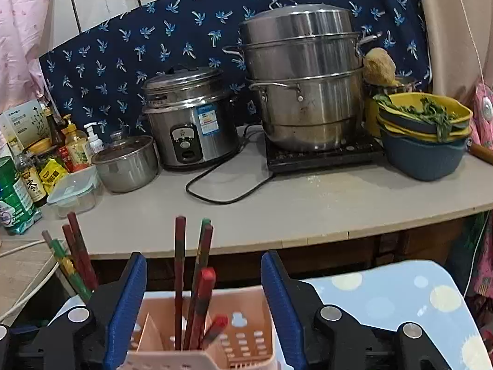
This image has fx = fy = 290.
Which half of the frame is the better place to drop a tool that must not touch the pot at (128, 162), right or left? right
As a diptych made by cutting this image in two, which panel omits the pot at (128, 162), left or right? right
